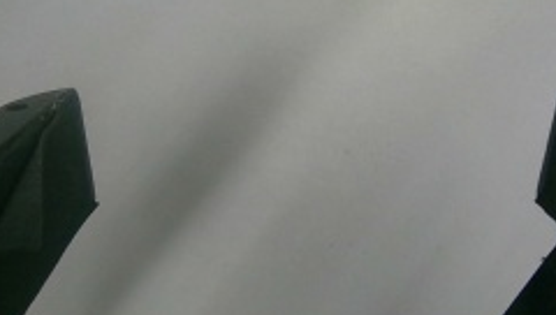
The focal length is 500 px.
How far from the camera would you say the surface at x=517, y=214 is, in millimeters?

194 mm

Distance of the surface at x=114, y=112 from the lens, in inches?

6.0 in

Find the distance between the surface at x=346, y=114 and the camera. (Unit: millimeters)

168 mm

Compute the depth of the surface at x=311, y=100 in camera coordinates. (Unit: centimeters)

16.4 cm

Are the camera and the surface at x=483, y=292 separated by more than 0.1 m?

yes

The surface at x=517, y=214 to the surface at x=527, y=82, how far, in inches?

2.0 in

